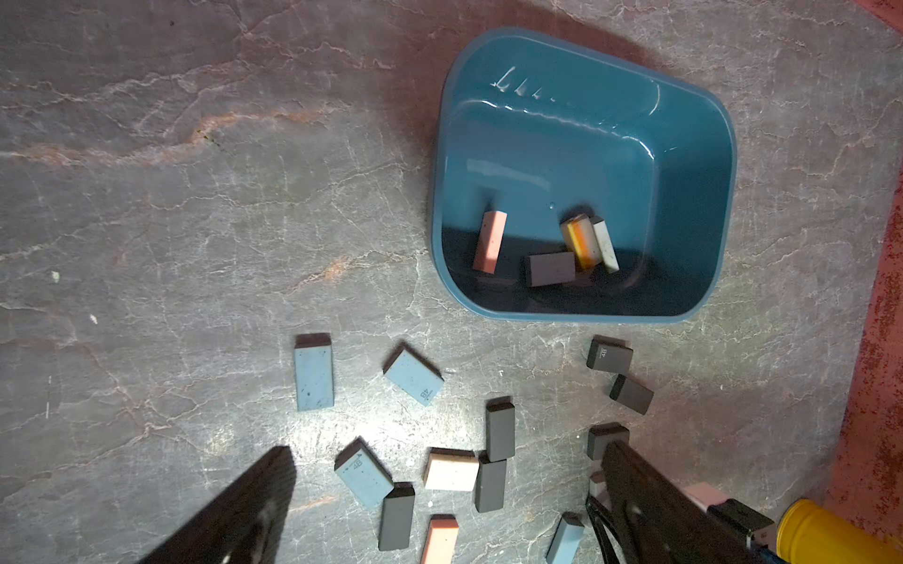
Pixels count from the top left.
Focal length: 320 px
pre-approach TCP alignment for the pale pink eraser seen at (494, 218) ... 1.4 inches to the right, then 0.8 inches up
the orange eraser seen at (443, 525) relative to gripper ... 0.1 inches to the left, then 8.5 inches down, then 3.7 inches forward
tool tip to the pale pink eraser seen at (494, 218) along axis ... 6.6 inches
